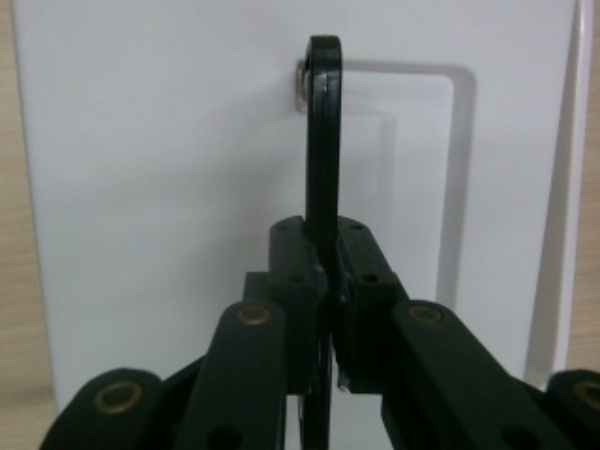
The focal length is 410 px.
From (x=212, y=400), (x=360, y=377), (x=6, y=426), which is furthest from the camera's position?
(x=6, y=426)

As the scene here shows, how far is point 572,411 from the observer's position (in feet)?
0.187

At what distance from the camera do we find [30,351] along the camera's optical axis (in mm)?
288

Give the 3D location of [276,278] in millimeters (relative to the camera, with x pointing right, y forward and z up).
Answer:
(-5, 81, -11)

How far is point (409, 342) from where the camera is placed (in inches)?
2.67

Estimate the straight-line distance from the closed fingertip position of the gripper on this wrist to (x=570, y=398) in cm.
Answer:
6.6

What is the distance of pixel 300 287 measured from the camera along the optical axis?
79mm

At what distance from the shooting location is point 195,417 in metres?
0.050

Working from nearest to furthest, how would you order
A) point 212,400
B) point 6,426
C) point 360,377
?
point 212,400
point 360,377
point 6,426

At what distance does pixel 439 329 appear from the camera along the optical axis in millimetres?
71

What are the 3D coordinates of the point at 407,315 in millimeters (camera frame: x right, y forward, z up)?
(19, 74, -16)

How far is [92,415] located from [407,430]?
5.0 cm

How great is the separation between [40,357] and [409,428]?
0.314 meters

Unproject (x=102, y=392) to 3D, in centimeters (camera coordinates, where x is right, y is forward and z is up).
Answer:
(-2.8, 5.6, -2.4)

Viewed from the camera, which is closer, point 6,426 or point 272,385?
point 272,385

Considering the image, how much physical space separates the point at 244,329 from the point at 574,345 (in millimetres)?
450

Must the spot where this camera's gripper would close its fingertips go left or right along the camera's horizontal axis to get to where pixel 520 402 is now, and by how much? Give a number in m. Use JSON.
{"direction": "right", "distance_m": 0.025}

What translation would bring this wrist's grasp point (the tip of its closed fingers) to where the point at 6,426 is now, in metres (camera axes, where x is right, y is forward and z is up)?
(-0.226, 0.180, -0.147)

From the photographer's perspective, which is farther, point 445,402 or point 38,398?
point 38,398

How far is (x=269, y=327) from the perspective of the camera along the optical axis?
70mm

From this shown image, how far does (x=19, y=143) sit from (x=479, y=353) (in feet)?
1.005

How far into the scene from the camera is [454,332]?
0.070 m

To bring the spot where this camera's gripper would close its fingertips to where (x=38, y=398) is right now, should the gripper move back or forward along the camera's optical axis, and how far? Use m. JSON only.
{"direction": "forward", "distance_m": 0.181}

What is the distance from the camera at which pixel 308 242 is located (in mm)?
98

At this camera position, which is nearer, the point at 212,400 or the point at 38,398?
the point at 212,400

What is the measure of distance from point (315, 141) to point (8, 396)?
0.332 metres

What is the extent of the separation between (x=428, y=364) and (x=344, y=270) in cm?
3.0
